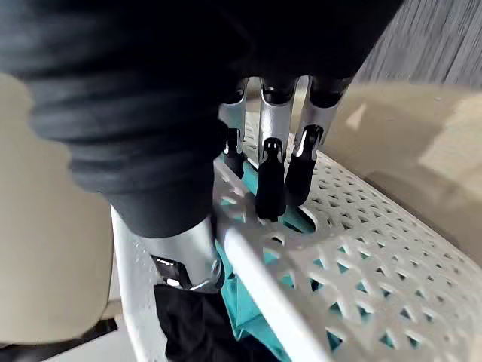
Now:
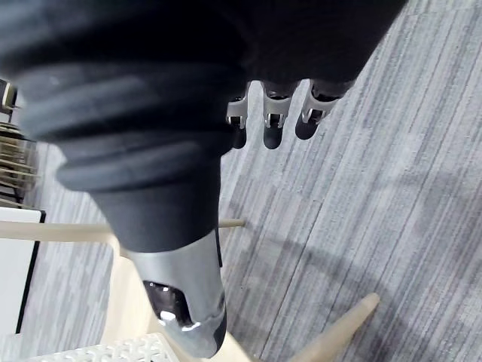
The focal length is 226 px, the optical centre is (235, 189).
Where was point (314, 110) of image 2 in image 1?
on the gripper
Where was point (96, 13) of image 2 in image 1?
on the gripper
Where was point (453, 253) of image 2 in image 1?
out of view
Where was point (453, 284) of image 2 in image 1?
out of view
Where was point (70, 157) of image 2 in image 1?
on the gripper
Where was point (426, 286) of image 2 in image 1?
out of view
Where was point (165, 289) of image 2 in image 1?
on the gripper
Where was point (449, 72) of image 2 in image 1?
out of view
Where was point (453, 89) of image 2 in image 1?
out of view
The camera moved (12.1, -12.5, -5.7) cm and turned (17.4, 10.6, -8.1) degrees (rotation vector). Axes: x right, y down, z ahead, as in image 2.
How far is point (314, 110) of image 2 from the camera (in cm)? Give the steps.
In image 1: it moves with the camera, so can't triangulate
Depth by eye ≈ 14.9 cm
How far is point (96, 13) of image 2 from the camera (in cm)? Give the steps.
In image 1: it moves with the camera, so can't triangulate
Depth by eye ≈ 3.4 cm
